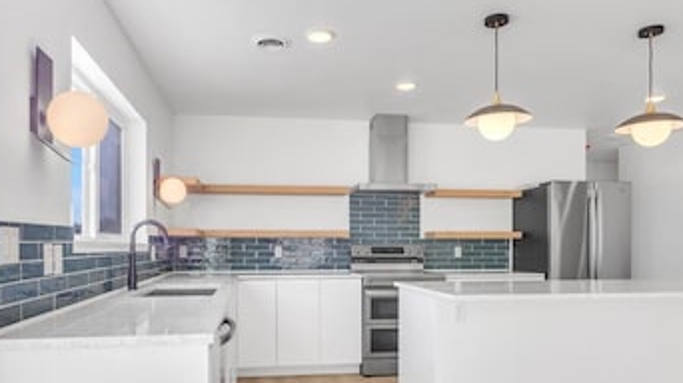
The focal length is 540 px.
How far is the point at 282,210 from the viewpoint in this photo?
507cm

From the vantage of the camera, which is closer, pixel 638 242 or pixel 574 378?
pixel 574 378

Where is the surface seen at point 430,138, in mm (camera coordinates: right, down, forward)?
(866, -495, 5408)

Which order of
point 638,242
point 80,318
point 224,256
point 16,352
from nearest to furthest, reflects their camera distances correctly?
point 16,352, point 80,318, point 224,256, point 638,242

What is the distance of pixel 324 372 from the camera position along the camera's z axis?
4.51m

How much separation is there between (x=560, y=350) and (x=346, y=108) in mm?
2773

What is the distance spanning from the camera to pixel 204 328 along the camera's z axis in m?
1.51

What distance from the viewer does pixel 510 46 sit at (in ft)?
10.9

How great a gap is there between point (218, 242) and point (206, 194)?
1.50 ft

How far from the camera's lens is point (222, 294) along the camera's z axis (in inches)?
101

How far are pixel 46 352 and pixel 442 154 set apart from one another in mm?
4488

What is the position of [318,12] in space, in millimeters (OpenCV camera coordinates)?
(-122, -885, 2823)

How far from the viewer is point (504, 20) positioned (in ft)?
9.57

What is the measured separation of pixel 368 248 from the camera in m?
5.16

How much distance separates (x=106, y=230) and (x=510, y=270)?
12.7ft

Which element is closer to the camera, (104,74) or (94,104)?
(94,104)

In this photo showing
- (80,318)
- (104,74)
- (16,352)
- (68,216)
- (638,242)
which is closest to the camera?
(16,352)

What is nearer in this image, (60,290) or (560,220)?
(60,290)

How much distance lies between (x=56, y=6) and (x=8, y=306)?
112cm

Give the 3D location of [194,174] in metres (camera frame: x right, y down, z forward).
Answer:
(-1.36, -0.14, 4.95)

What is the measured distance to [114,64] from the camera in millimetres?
2809

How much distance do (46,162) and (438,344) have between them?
1912mm

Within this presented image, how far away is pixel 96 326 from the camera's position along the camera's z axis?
157 centimetres
